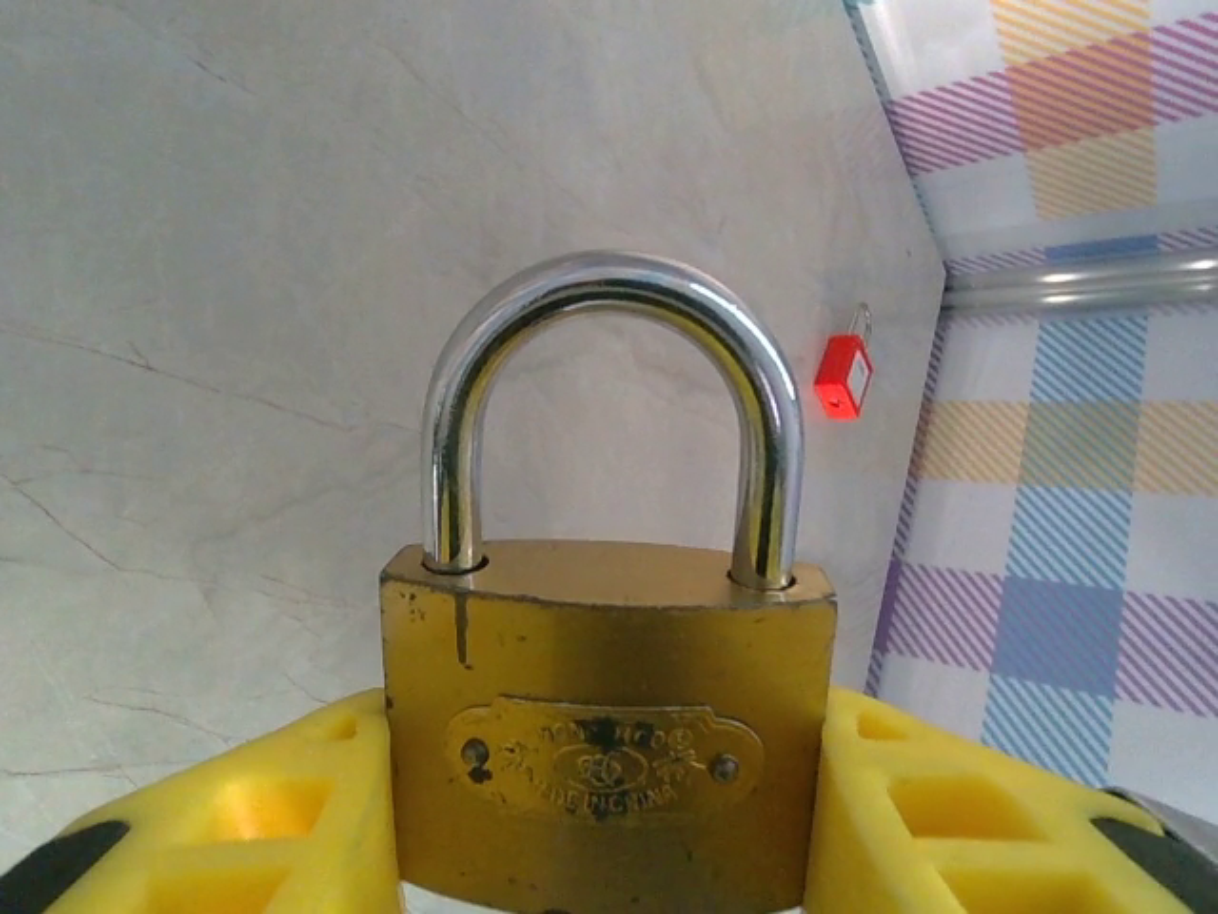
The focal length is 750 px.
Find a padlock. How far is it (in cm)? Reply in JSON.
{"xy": [606, 705], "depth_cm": 6.9}
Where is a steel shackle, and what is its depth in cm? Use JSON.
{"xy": [670, 294], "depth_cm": 7.0}
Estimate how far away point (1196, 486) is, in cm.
60.7
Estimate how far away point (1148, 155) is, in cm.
58.8
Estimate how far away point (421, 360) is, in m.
0.25
